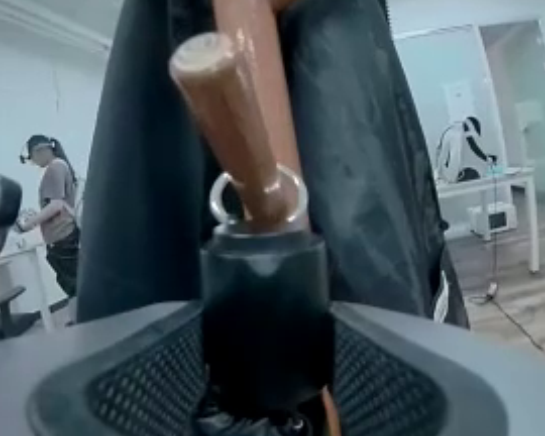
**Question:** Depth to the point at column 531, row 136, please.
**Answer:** 3.02 m.

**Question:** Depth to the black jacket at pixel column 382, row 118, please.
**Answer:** 0.16 m.

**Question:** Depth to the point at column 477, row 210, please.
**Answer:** 2.76 m.

